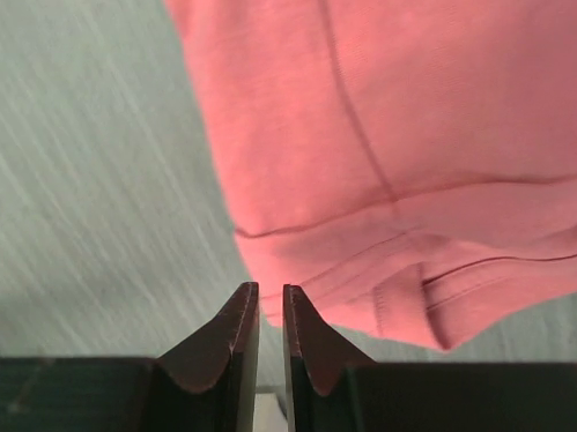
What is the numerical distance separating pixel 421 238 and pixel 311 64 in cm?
7.3

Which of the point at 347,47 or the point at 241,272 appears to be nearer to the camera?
the point at 347,47

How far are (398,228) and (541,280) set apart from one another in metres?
0.057

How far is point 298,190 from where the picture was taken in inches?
6.74

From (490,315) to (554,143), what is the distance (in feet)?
0.239

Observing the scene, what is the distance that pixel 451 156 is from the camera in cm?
15.4

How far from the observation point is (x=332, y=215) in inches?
6.76

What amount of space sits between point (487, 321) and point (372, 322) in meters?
0.046

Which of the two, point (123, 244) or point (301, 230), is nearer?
point (301, 230)

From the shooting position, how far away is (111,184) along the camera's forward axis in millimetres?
205

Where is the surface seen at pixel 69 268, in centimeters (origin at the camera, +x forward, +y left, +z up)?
(24.3, 12.0, -2.9)

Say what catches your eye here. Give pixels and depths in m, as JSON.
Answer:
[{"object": "bench", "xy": [57, 135], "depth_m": 0.199}]

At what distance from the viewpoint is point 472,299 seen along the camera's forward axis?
0.585ft

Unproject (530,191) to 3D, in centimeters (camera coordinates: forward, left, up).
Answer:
(15.2, -8.0, 0.8)

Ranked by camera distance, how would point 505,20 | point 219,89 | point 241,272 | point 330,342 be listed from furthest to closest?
point 241,272
point 219,89
point 505,20
point 330,342

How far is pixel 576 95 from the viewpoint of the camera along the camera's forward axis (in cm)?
13.8

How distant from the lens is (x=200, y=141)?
0.182 m

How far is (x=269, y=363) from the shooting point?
24.0 cm
